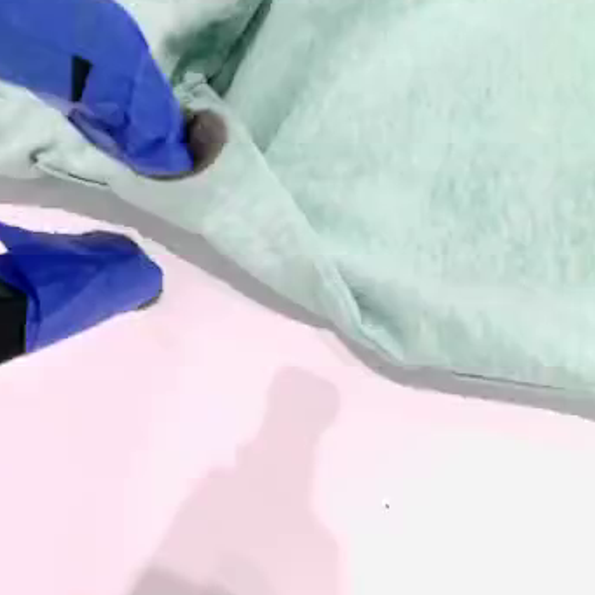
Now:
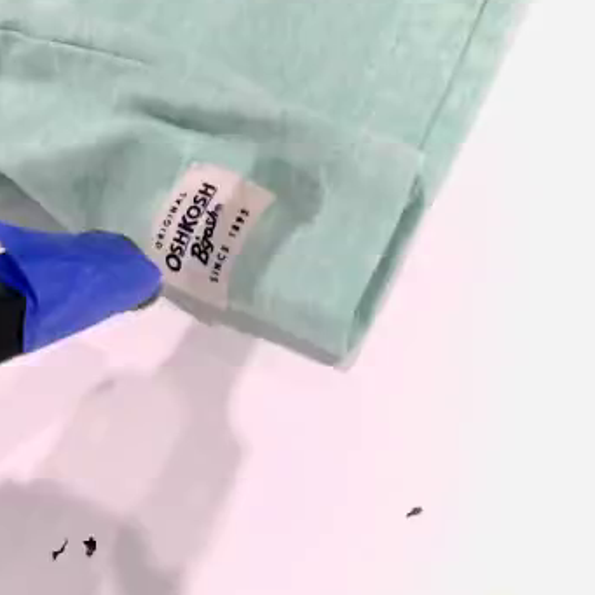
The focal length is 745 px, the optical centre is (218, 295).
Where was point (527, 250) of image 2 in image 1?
out of view
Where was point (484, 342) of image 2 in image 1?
out of view
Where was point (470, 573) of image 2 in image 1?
out of view
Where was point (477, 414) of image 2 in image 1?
out of view
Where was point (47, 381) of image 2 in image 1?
[589, 523]
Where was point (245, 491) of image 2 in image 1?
out of view
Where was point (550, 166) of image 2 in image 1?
out of view
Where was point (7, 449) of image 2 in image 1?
out of view
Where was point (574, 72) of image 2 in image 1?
out of view
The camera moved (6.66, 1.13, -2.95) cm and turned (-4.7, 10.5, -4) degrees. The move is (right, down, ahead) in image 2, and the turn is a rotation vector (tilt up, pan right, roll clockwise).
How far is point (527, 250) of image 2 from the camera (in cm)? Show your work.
Same point in image 1: out of view, so can't triangulate
Estimated depth ≈ 13.0 cm
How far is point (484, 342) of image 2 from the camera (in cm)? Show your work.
Same point in image 1: out of view, so can't triangulate
Estimated depth ≈ 12.8 cm
